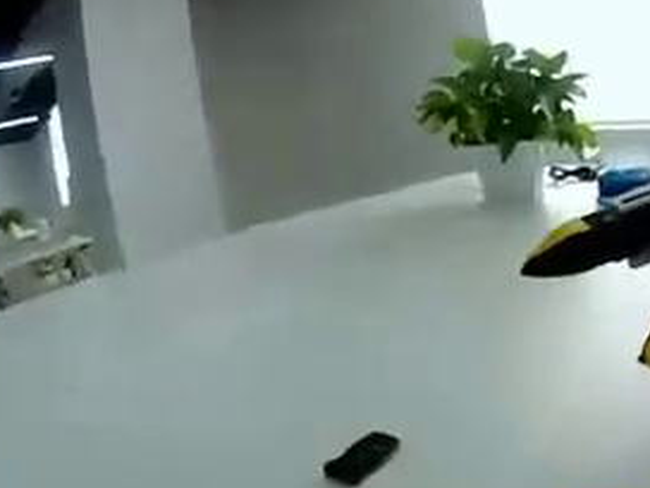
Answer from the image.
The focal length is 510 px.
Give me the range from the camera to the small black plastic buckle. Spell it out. Two hundred forty millimetres
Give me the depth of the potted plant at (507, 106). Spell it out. Nine hundred forty-one millimetres
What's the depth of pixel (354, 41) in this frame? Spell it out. Two thousand eight hundred sixty millimetres
